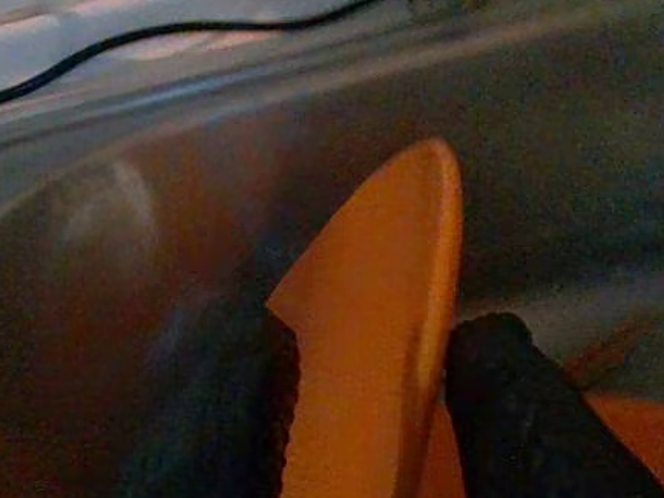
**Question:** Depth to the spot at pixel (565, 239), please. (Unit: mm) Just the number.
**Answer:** 338

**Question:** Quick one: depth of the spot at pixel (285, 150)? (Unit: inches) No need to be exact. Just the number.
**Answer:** 11

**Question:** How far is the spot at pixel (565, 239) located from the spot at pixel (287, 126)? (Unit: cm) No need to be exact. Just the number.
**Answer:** 17

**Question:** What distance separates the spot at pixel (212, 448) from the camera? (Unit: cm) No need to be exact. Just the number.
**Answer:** 6

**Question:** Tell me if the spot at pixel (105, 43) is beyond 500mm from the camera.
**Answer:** no

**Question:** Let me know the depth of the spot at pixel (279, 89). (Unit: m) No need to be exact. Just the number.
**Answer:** 0.28

